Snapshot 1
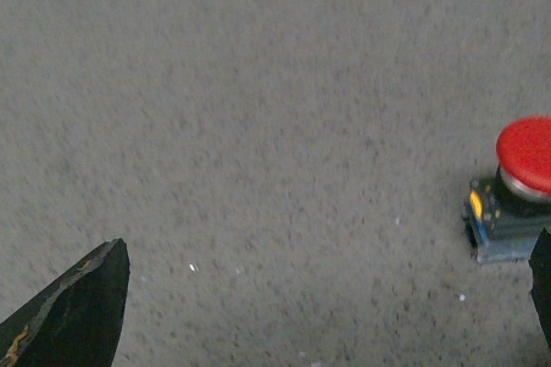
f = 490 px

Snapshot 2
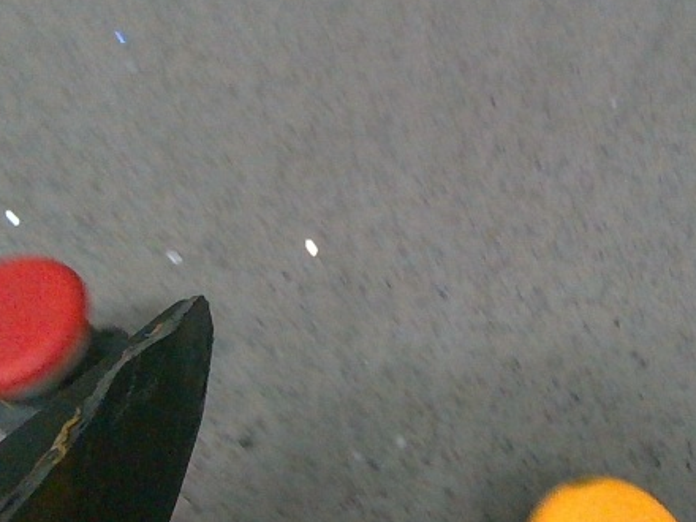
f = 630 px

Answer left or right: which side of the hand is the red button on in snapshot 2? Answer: left
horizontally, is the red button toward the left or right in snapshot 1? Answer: right
